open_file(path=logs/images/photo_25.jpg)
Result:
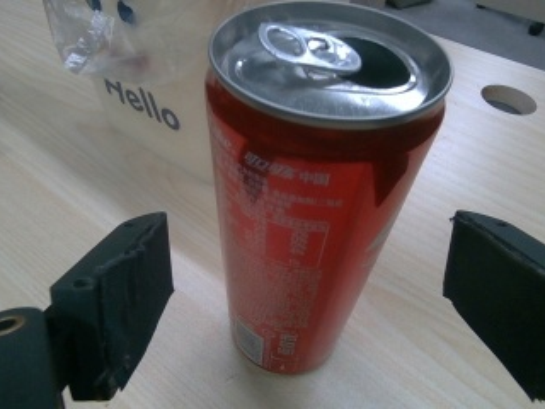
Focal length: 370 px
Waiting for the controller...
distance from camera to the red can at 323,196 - 80 mm
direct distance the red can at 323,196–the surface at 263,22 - 46 mm
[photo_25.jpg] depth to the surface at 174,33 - 168 mm
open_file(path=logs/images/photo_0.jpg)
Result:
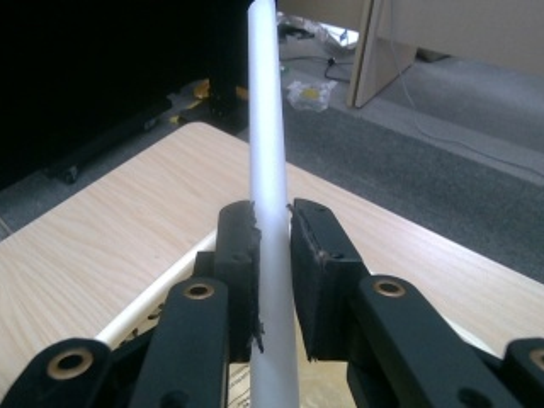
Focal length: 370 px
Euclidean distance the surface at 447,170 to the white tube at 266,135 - 1488 mm
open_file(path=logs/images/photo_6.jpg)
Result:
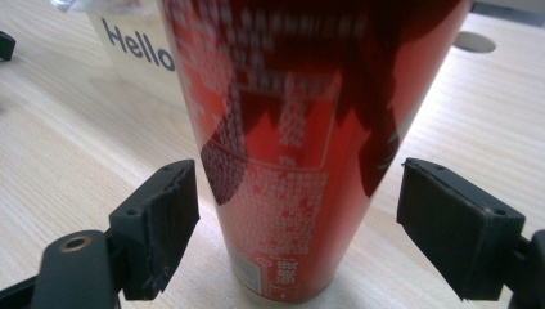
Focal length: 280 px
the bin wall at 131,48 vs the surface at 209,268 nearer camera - The surface at 209,268
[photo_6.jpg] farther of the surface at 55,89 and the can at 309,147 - The surface at 55,89
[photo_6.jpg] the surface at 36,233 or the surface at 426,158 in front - The surface at 36,233
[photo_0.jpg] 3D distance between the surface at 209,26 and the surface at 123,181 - 1217 mm
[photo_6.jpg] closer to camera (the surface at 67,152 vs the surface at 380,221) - The surface at 380,221
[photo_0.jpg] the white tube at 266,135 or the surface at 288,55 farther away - The surface at 288,55
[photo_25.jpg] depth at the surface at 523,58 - 1779 mm
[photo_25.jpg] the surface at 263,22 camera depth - 90 mm
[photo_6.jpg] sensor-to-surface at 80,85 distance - 240 mm
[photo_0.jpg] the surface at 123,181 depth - 456 mm
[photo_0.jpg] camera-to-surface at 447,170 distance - 1449 mm
